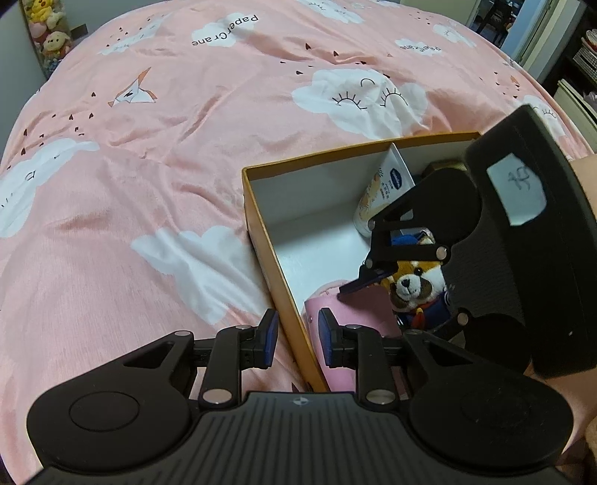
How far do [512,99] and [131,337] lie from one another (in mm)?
814

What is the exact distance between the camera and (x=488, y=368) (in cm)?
6.3

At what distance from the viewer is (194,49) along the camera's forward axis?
1.505ft

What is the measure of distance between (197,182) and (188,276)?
0.366ft

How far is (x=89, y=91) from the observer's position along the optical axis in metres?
0.38

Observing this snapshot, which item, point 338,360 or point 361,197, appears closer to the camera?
point 338,360

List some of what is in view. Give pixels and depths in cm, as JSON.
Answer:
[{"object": "cream tube", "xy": [384, 190], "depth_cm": 27.1}, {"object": "plush red panda", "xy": [414, 283], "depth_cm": 24.8}, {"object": "pink bedspread", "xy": [149, 186], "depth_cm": 26.7}]

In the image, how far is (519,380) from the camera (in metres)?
0.05

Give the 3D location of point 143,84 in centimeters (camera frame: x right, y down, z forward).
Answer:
(-28.5, -29.9, 38.3)

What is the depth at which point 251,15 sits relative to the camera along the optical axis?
18.85 inches

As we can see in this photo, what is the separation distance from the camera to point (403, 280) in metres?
0.26

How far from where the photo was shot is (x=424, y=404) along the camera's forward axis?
0.179 ft

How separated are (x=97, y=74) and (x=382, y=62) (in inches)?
23.86

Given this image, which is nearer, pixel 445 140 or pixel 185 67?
pixel 445 140

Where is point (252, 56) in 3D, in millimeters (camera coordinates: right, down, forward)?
(-98, -394, 466)

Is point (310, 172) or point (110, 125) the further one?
point (110, 125)

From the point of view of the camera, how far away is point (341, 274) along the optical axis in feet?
0.99

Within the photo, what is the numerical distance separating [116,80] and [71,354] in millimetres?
539
